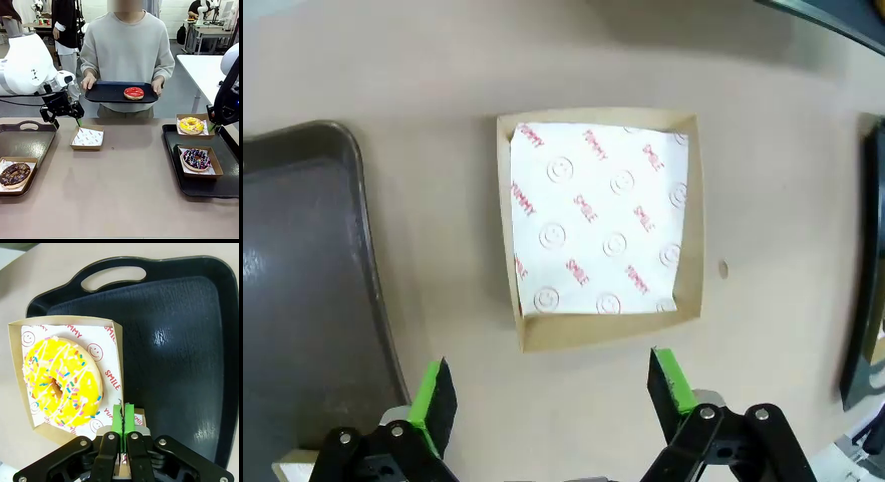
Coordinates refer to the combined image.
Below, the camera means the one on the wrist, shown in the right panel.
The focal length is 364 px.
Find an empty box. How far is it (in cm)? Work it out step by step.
Position in the image: (599, 226)
Endpoints: (594, 109), (614, 339)
Size in the image = sqrt((614 - 594)^2 + (339 - 109)^2) = 231 px
True size: about 14.9 cm
Depth = focal length * true size / size in the image = 364 * 14.9 / 231 = 23.5 cm
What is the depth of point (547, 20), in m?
0.220
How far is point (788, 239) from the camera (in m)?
0.300
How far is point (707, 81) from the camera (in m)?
0.255
